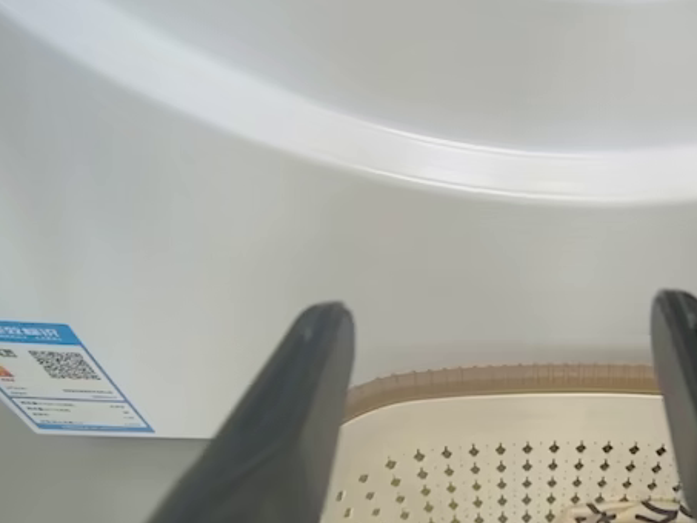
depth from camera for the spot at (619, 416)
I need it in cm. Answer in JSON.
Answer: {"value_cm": 32.5}
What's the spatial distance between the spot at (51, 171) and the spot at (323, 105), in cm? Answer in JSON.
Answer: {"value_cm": 9.8}
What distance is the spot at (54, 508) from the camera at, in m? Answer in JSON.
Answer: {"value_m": 0.492}
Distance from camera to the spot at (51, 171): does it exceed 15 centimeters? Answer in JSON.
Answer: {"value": true}
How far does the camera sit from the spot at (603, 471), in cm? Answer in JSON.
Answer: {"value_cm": 35.5}
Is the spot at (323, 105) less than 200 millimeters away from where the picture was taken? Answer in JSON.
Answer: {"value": false}
